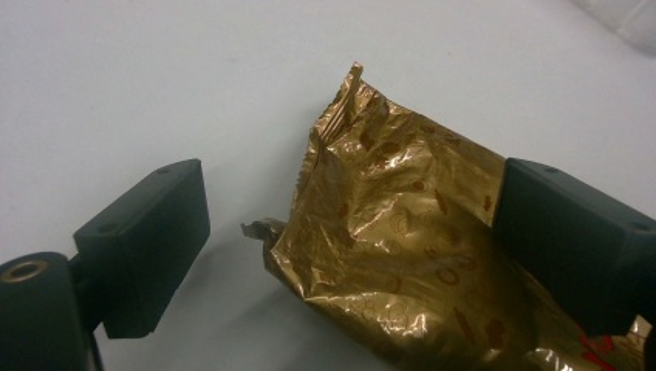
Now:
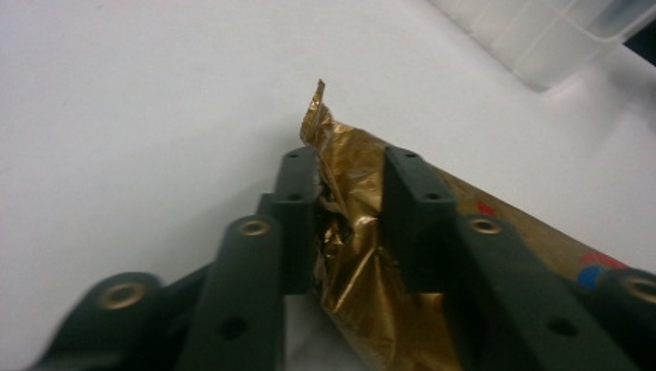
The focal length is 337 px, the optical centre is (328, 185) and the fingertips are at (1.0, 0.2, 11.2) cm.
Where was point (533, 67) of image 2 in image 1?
[644, 25]
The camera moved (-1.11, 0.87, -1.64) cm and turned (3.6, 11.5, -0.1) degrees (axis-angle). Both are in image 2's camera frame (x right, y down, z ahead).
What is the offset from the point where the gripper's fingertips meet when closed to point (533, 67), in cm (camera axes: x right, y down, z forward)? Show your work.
In image 1: (644, 25)
Lens distortion: small
Corrected for the turn = (644, 25) rotated by (-3.6, -11.5, 0.1) degrees = (530, 71)
Parallax in y = 71 − 67 = 4 px, too small to triangulate
Depth by eye ≈ 27.0 cm
Right of the camera ≈ 16.6 cm
Down from the camera ≈ -9.6 cm
From the fingertips = (right, down, depth) − fingertips = (16.6, -9.6, 27.0) − (1.0, 0.2, 11.2) = (15.6, -9.8, 15.8) cm
Between the fingers? no
